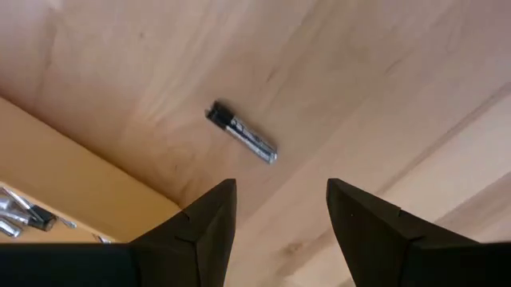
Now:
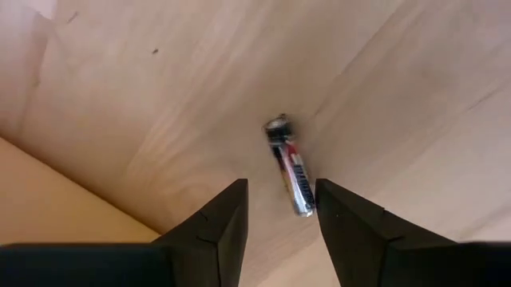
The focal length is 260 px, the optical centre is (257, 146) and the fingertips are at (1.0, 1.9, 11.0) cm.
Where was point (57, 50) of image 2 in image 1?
[65, 36]
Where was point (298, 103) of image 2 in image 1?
[255, 72]
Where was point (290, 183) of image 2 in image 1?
[250, 146]
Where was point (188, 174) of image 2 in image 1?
[172, 136]
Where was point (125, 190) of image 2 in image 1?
[122, 151]
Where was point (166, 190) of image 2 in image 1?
[156, 150]
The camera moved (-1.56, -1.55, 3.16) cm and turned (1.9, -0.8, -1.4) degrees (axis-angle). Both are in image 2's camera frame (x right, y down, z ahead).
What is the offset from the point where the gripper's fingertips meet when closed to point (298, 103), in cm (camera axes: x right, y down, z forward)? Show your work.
Match in image 1: (255, 72)
Lens distortion: small
Corrected for the turn = (255, 72) rotated by (-1.9, 0.8, 1.4) degrees = (260, 81)
Shift in x = 260 - 298 = -38 px
Pixels from centre = 260 - 257 = 3 px
Depth = (focal length × move right - pixels from centre × move ahead) / shift = (260 × (-1.56) - 3 × 3.16) / (-38) = (-405.6 - 9.48) / (-38) = -415.08 / (-38) = 10.9 cm
Right of the camera = (x - centre x) × depth / focal length = (298 - 257) × 10.9 / 260 = 1.7 cm
Down from the camera = (y - centre y) × depth / focal length = (103 - 146) × 10.9 / 260 = -1.8 cm
From the fingertips = (right, down, depth) - fingertips = (1.7, -1.8, 10.9) - (1.0, 1.9, 11.0) = (0.7, -3.7, -0.1) cm
Between the fingers? no
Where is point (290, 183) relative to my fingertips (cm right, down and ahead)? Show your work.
Match in image 1: (250, 146)
Lens distortion: small
Corrected for the turn = (250, 146) rotated by (-1.9, 0.8, 1.4) degrees = (254, 154)
Shift in x = 254 - 290 = -36 px
Pixels from centre = 254 - 257 = -3 px
Depth = (focal length × move right - pixels from centre × move ahead) / shift = (260 × (-1.56) - (-3) × 3.16) / (-36) = (-405.6 - (-9.48)) / (-36) = -396.12 / (-36) = 11.0 cm
Right of the camera = (x - centre x) × depth / focal length = (290 - 257) × 11.0 / 260 = 1.4 cm
Down from the camera = (y - centre y) × depth / focal length = (183 - 146) × 11.0 / 260 = 1.6 cm
From the fingertips = (right, down, depth) - fingertips = (1.4, 1.6, 11.0) - (1.0, 1.9, 11.0) = (0.4, -0.3, 0.0) cm
Between the fingers? yes
